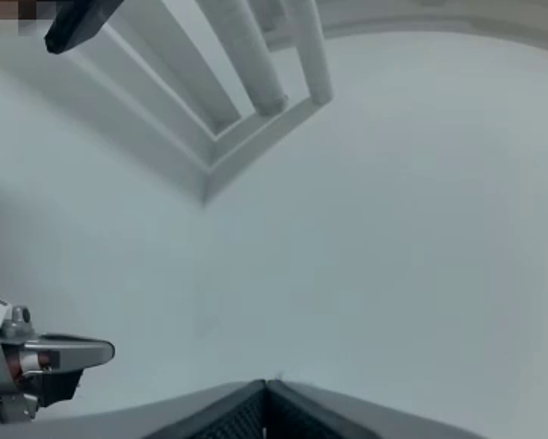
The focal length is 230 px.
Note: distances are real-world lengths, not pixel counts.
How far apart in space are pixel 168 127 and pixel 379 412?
0.93 metres

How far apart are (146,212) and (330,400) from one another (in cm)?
71.6

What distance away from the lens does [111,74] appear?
55.4 cm

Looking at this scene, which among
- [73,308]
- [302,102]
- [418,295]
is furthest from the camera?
[302,102]

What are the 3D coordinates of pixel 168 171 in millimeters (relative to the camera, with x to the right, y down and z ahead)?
(-362, -175, 763)

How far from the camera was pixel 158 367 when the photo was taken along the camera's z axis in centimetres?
56.5

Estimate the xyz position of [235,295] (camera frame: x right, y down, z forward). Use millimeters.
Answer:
(-127, 247, 706)

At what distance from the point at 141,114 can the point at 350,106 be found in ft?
2.44

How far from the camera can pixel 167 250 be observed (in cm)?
70.8

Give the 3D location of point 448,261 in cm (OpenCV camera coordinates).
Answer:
(48.7, 9.7, 54.1)

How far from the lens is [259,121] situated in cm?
97.5

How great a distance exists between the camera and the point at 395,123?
2.510ft

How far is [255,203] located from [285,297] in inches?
13.74

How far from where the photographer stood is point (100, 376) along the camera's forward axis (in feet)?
1.29

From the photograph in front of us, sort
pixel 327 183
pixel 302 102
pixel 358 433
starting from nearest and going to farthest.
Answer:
pixel 358 433
pixel 327 183
pixel 302 102

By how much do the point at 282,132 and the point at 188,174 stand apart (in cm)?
40.0

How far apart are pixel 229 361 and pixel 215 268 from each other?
0.32 m

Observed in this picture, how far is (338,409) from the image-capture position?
0.207 ft

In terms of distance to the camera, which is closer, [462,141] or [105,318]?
[105,318]

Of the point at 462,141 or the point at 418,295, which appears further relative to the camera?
the point at 462,141

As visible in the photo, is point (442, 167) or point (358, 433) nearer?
point (358, 433)

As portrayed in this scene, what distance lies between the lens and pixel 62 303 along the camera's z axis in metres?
0.37

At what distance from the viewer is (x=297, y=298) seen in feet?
2.10
